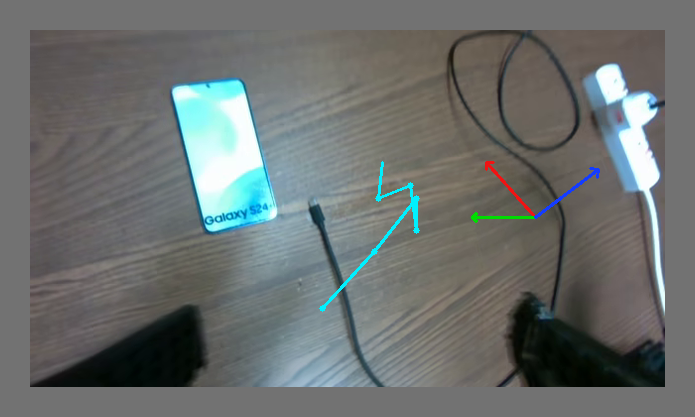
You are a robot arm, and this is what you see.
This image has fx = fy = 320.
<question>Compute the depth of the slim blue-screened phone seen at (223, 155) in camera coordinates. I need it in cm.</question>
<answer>33.3 cm</answer>
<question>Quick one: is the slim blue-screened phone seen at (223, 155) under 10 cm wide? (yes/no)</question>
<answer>yes</answer>
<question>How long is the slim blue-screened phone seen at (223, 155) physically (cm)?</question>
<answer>15.5 cm</answer>
